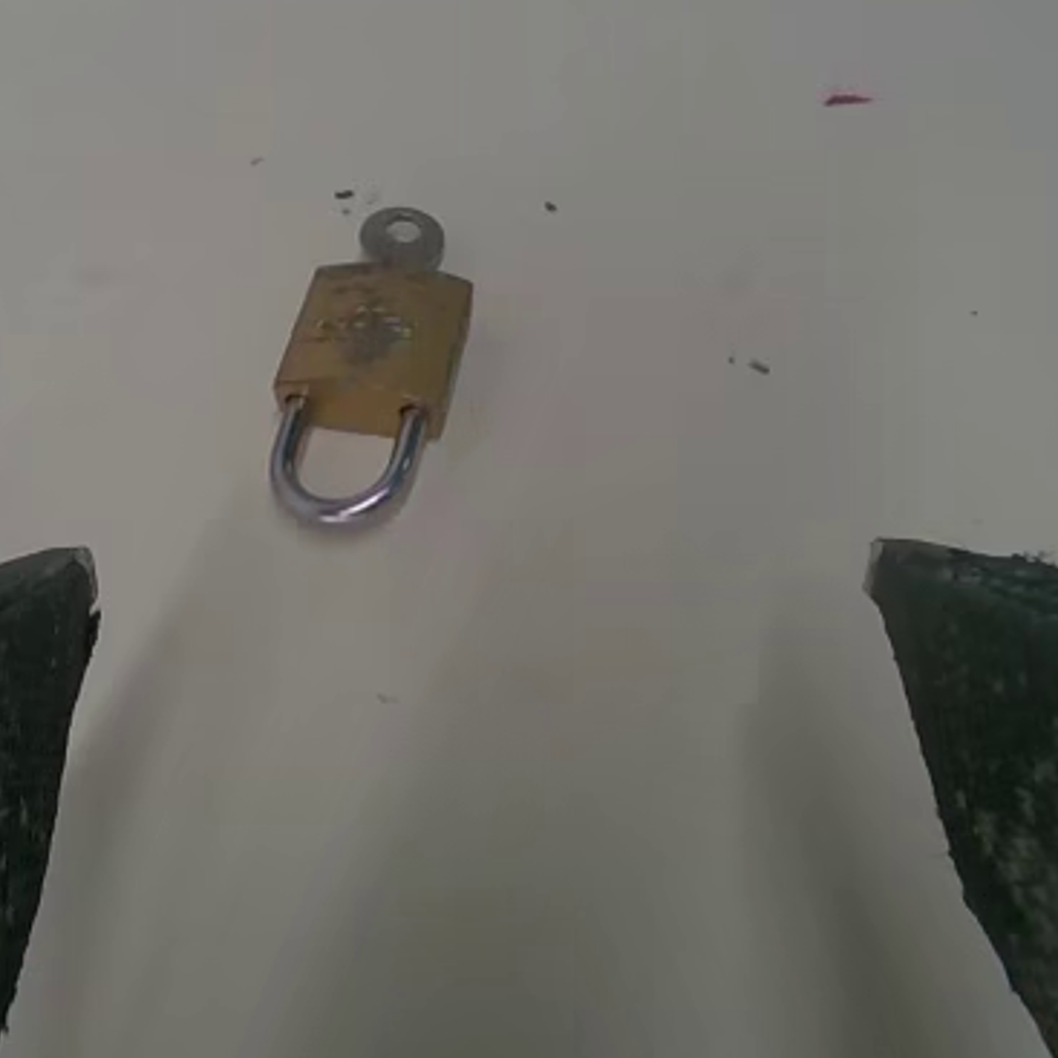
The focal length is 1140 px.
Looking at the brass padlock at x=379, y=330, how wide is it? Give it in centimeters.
2.3cm
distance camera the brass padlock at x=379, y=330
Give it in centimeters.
15.7cm
